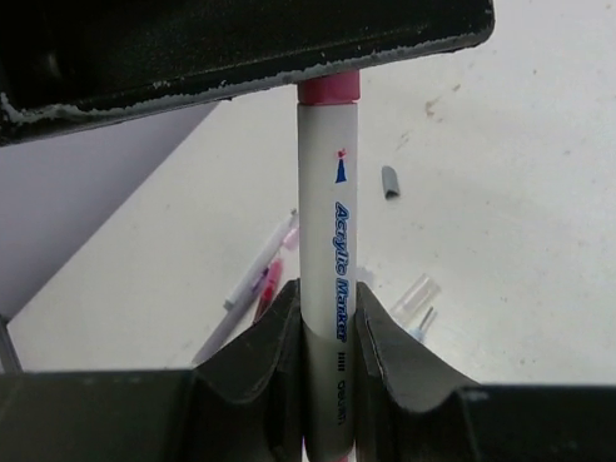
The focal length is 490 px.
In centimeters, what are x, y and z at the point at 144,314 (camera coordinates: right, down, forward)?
(-16.0, 8.2, 49.2)

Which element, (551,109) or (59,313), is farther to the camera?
(59,313)

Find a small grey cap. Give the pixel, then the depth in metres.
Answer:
[388,183], 0.428 metres

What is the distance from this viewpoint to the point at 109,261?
1.871 ft

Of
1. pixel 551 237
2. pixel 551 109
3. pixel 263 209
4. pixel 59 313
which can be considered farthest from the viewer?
pixel 59 313

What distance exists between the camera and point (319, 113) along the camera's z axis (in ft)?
0.306

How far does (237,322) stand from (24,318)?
31.6cm

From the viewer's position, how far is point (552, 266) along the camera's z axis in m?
0.325

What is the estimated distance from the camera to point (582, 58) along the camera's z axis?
408mm

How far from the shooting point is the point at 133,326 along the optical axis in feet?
1.609

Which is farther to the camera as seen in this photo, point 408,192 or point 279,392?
point 408,192

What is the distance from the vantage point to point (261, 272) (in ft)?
1.458

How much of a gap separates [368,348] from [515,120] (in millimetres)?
371

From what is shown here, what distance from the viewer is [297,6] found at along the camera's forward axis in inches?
3.01

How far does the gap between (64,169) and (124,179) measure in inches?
2.94

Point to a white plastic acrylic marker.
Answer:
(328, 284)

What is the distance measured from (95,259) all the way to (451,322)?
0.426 metres

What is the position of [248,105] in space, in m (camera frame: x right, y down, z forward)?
(-0.074, -0.157, 0.617)

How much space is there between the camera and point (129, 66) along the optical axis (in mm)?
75
